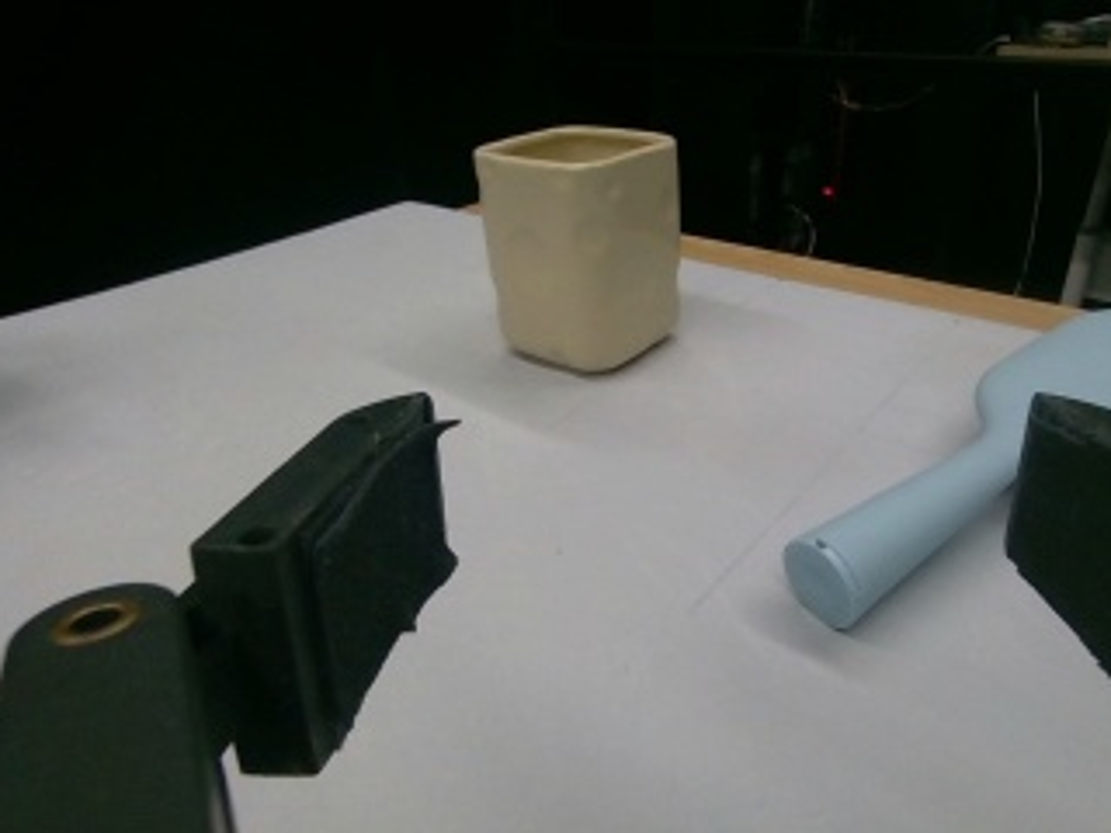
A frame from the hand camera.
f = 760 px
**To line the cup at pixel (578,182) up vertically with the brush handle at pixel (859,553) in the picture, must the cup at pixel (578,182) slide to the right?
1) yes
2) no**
1

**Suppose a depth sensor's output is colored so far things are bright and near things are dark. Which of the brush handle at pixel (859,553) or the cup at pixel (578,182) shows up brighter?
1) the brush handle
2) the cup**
2

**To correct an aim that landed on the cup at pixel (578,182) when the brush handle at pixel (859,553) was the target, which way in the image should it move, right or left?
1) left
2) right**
2

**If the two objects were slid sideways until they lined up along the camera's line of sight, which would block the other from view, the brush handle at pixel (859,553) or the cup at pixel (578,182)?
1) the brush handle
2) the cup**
1

